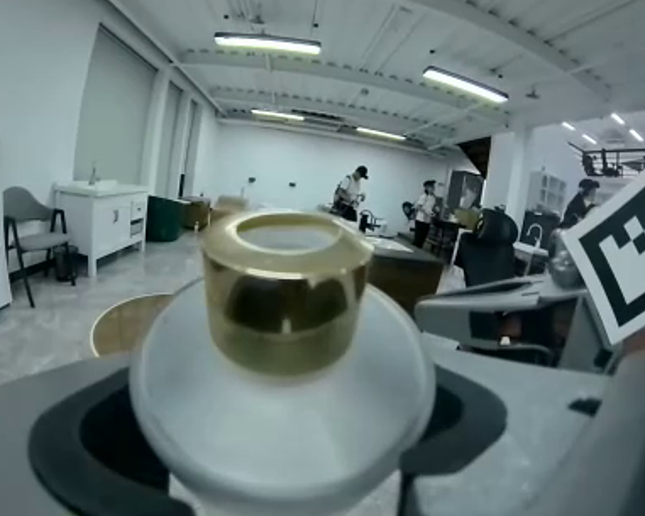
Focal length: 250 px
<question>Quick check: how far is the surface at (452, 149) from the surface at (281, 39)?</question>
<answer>520 cm.</answer>
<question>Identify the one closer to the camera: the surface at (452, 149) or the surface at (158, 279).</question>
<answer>The surface at (158, 279).</answer>
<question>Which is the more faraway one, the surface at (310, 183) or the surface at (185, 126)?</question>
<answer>The surface at (310, 183).</answer>
